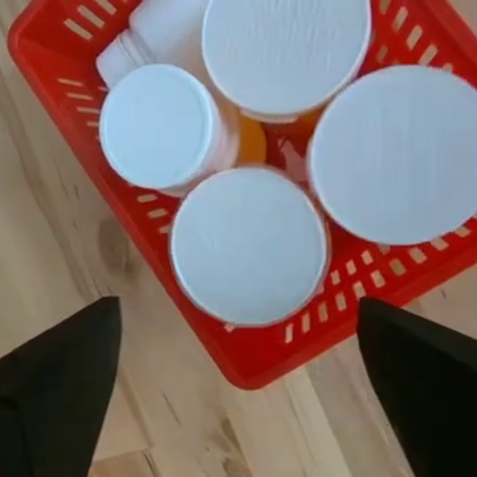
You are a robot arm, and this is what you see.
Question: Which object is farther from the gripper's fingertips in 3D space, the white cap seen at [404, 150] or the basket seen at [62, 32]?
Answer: basket

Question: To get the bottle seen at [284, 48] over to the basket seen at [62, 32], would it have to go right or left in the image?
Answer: left

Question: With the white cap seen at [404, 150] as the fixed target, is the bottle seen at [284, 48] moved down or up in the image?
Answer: down

